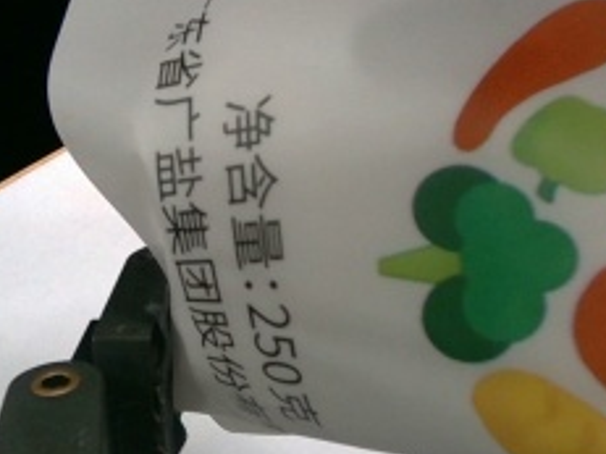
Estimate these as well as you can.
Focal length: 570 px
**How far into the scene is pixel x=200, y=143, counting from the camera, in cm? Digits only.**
7.1

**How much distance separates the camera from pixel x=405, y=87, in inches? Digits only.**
2.5

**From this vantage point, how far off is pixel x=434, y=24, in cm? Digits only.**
6.4

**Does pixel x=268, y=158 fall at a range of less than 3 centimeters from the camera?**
No.

